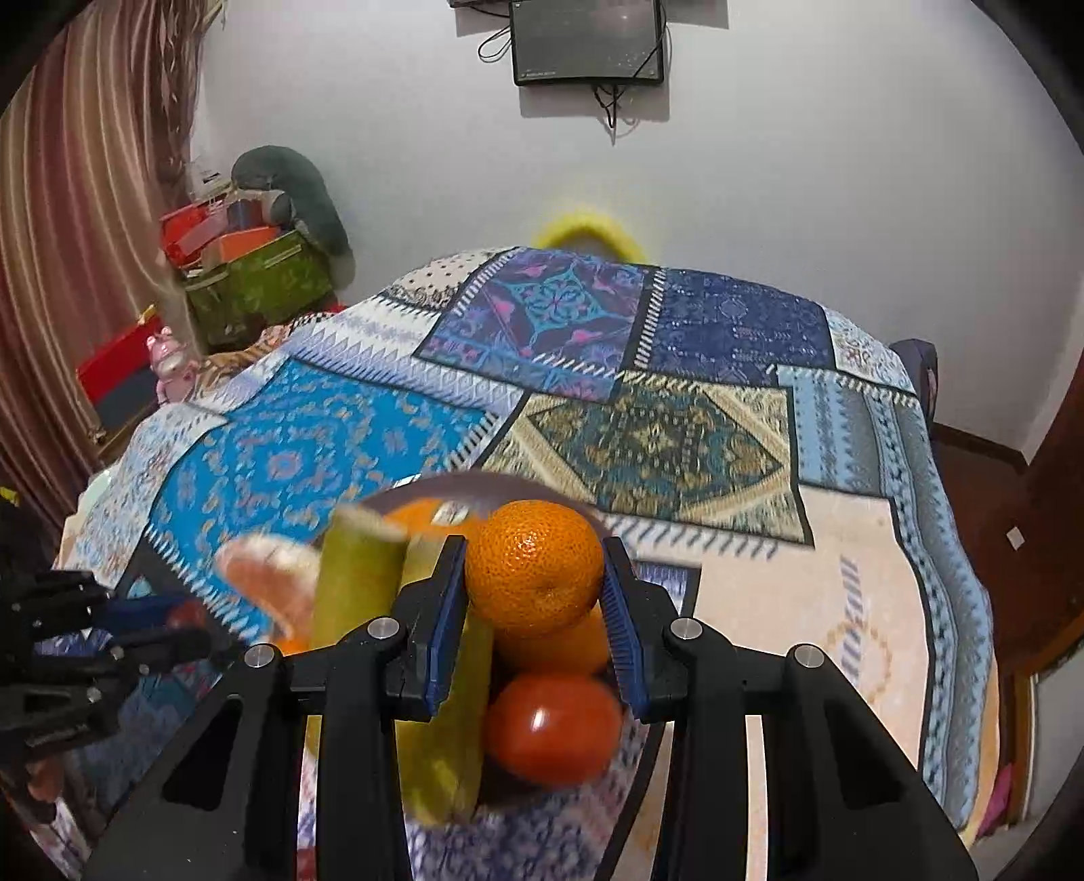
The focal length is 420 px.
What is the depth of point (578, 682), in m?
0.133
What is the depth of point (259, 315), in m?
0.931
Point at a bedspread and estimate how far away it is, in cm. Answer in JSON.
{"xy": [739, 432], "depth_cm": 31.9}
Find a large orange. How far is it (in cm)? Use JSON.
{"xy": [536, 555], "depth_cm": 10.0}
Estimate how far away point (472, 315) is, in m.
0.432
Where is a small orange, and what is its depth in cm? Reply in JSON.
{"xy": [574, 650], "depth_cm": 15.4}
